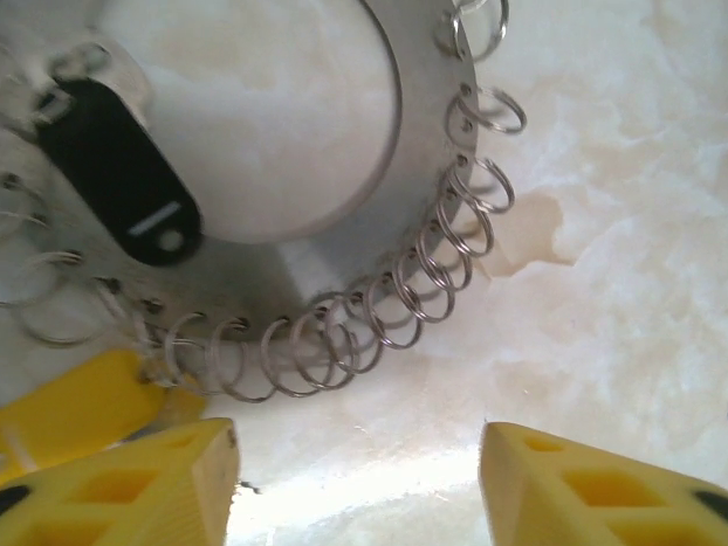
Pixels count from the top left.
What's the z-distance of the point at (645, 205) from the camera?
[A] 0.7in
[B] 3.2in
[C] 1.5in
[D] 6.9in
D
How far into the scene is the black tag near (118, 172), counting from the camera?
[A] 2.1in
[B] 4.4in
[C] 1.0in
[D] 0.5in
B
When you look at this picture and think about how far things are from the camera, which would you say is nearer, the point at (630, 436) or the point at (137, 180)?
[A] the point at (630, 436)
[B] the point at (137, 180)
B
The point at (39, 209) is how far from the camera?
[A] 6.2in
[B] 4.4in
B
Check whether the distance from the camera to the point at (185, 123) exceeds 10in.
[A] No
[B] Yes
A
How far away from the viewer does the point at (282, 48) sit?
[A] 5.2in
[B] 10.8in
[C] 7.5in
A
Distance of the point at (479, 440) from the lens?
[A] 6.1in
[B] 11.5in
[C] 3.2in
[D] 1.7in
A
Q: distance between the point at (39, 209) and the black tag near (118, 172)?
[A] 0.5in
[B] 0.9in
[C] 0.3in
[D] 0.2in
B
